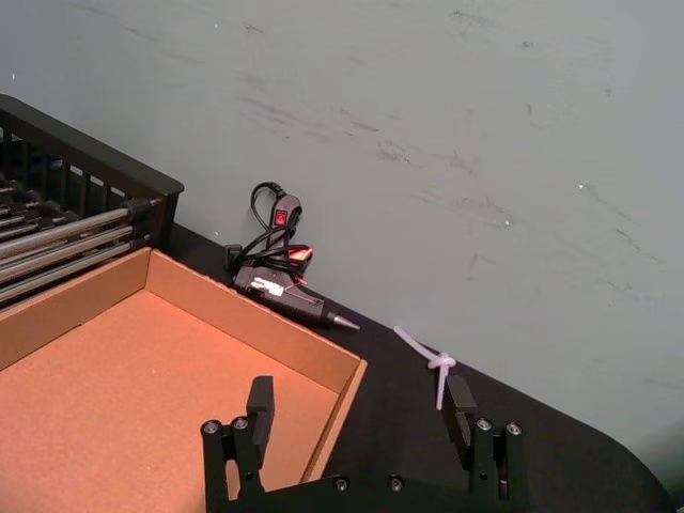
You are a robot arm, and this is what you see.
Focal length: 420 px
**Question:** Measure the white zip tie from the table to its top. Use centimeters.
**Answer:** 2.2 cm

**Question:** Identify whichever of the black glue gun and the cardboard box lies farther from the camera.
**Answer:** The black glue gun

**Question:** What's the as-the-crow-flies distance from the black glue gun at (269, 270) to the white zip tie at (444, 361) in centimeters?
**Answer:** 17.9 cm

